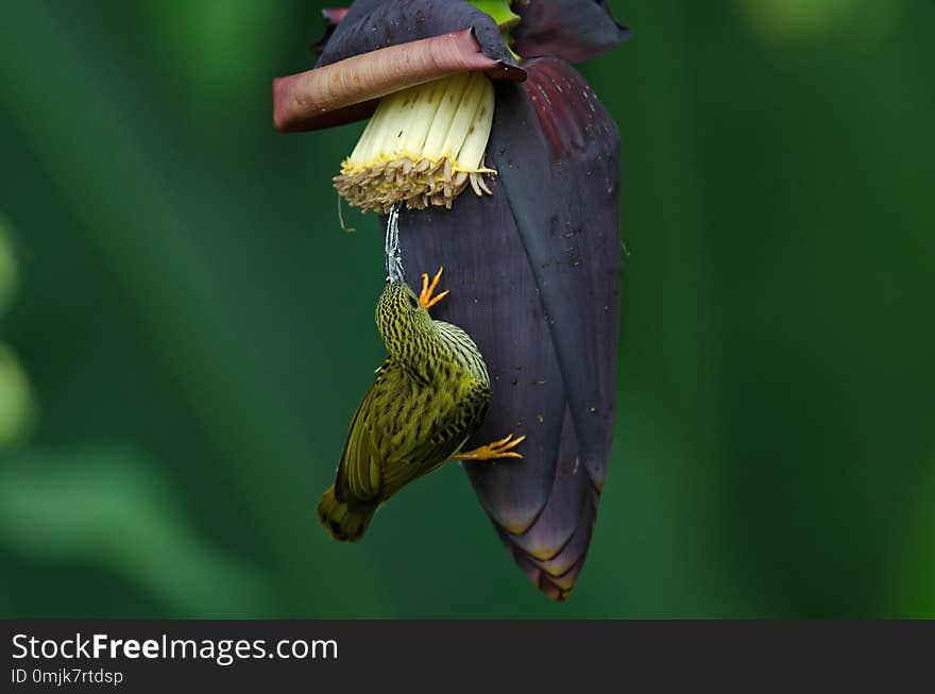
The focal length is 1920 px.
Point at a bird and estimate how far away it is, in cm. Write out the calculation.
Pixel: (409, 403)
Opposite edges: (358, 540), (441, 269)
Size in pixels = sqrt((441 - 358)^2 + (540 - 269)^2) = 283 px
Actual size ≈ 14.5 cm
Distance from the camera = focal length * actual size / size in pixels = 1920 * 14.5 / 283 = 98.4 cm
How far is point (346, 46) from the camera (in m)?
0.980
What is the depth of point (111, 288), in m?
1.295
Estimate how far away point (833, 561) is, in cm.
128.5
